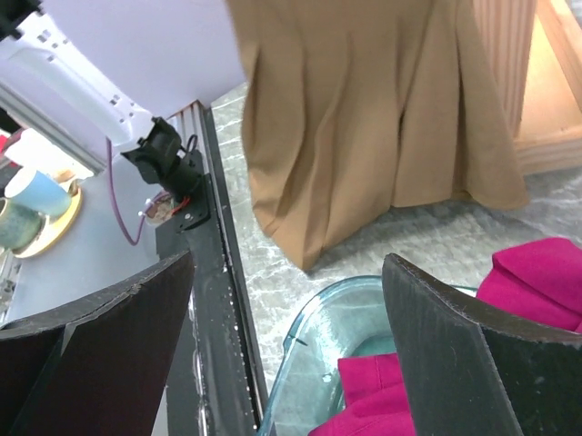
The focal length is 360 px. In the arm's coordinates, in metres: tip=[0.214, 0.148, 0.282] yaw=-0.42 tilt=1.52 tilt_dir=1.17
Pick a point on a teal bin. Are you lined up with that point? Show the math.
Teal bin: at (342, 322)
Where the gripper would land if lowered straight down: (408, 388)
Offset right in the picture ≈ -0.048 m
Offset up in the picture ≈ 0.056 m
Picture right, in the arm's axes = (cos(yaw), sin(yaw)) = (cos(-0.42), sin(-0.42)) = (0.913, -0.408)
Picture up, in the arm's axes = (-sin(yaw), cos(yaw)) = (0.408, 0.913)
Move = offset right · picture right + offset up · picture up = -0.048 · (0.913, -0.408) + 0.056 · (0.408, 0.913) = (-0.021, 0.071) m
Target = tip + move = (0.214, 0.148) + (-0.021, 0.071) = (0.193, 0.219) m
Distance to move = √((-0.021)² + 0.071²) = 0.074 m
Lined up (within 0.02 m)? 0.074 ≥ 0.02, so no
